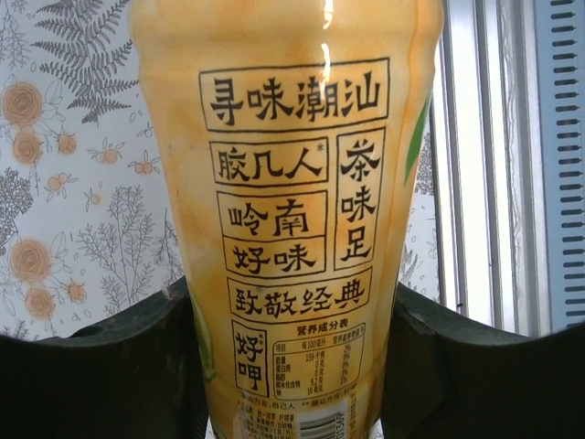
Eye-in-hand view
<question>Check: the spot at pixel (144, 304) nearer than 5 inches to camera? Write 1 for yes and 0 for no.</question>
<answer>1</answer>
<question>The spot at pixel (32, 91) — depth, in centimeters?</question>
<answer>33.1 centimeters.</answer>
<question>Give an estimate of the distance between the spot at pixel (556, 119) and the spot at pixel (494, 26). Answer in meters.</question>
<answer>0.095 meters.</answer>
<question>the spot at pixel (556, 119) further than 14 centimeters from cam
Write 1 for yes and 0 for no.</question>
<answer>1</answer>
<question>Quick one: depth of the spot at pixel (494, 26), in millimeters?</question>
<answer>304 millimeters.</answer>
